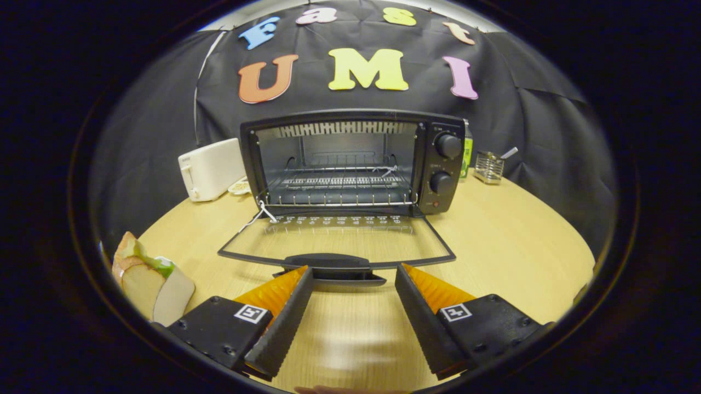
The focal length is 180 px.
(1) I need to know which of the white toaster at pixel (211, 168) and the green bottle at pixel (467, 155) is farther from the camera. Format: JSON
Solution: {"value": "green bottle"}
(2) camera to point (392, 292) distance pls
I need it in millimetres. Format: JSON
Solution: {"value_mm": 168}
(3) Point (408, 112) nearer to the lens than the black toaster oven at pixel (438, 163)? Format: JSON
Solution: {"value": true}
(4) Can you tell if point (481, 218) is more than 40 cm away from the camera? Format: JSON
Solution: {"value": false}
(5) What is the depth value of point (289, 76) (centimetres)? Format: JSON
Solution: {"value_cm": 54.8}
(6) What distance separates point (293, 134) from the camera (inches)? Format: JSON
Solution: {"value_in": 9.5}
